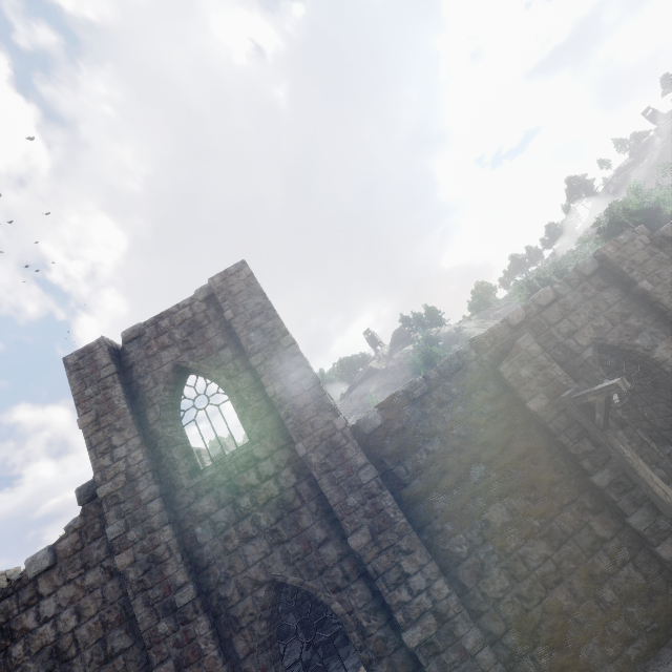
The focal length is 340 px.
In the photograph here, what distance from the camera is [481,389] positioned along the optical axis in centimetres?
874

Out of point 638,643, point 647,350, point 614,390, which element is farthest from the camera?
point 647,350

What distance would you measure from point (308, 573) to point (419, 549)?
8.33ft

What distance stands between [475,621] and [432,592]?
111cm

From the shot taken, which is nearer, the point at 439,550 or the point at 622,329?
the point at 439,550

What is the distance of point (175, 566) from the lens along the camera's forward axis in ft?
24.5

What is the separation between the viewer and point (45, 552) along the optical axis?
806 cm

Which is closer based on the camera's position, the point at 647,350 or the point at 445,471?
the point at 445,471

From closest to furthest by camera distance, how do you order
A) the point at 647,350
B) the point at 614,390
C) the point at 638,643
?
the point at 614,390, the point at 638,643, the point at 647,350

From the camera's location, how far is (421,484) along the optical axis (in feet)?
26.3

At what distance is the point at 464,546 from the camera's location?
7531mm

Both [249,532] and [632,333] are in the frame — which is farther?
[632,333]

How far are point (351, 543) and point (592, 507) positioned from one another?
553 centimetres

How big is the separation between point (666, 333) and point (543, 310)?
3.04 metres

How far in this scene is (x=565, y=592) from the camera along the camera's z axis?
710 cm

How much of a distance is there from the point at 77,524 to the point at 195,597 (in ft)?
12.1

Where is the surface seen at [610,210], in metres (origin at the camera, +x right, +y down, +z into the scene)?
(24.71, -11.29, 30.23)

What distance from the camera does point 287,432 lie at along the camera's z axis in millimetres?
8719

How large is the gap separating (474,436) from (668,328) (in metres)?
6.04

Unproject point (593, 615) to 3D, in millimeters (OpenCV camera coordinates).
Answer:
(5307, 5761, 6918)

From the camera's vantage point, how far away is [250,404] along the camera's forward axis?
905 centimetres

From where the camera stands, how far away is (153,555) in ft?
24.9

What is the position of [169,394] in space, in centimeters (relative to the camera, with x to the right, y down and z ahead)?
(-466, 163, 940)
